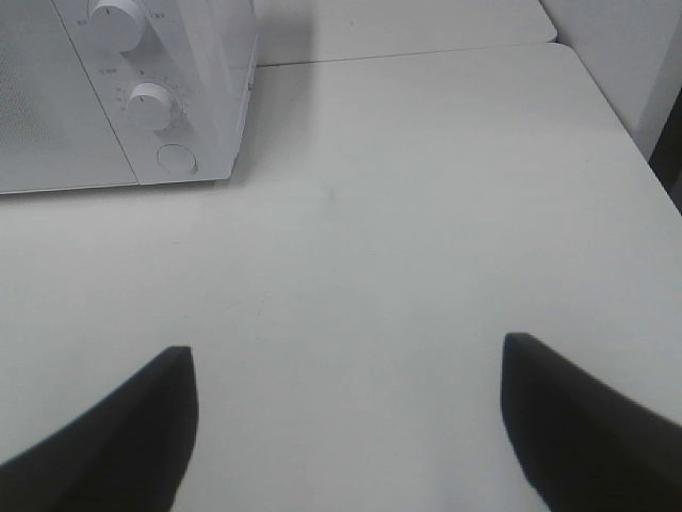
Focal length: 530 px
which one closer to camera, pixel (x=280, y=395) or pixel (x=672, y=68)?
Answer:
Pixel (x=280, y=395)
What is the distance between the camera and pixel (x=119, y=92)?
Answer:
About 45.7 centimetres
Need depth of pixel (x=137, y=305) from the camera.
Answer:
About 45.3 centimetres
So how far away from us is pixel (x=568, y=105) in this picture?
Answer:
About 60.0 centimetres
Can you see whether pixel (x=442, y=146) or pixel (x=208, y=450) is farther from the camera?
Answer:
Pixel (x=442, y=146)
Straight-line distance, pixel (x=280, y=395) to pixel (x=442, y=146)?
Answer:
About 31.6 centimetres
Please determine how far apart pixel (x=568, y=105) and pixel (x=672, y=68) are.
Answer:
About 11.8 centimetres
